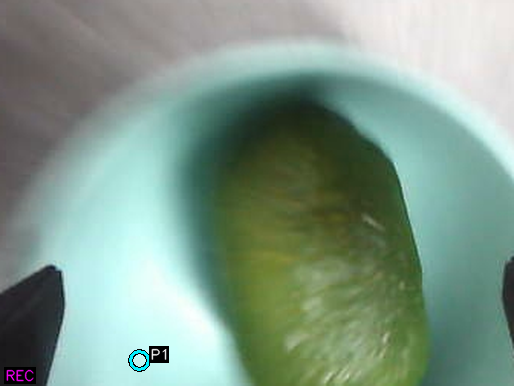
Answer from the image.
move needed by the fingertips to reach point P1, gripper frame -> left by 4 centimetres / down by 6 centimetres / forward by 5 centimetres
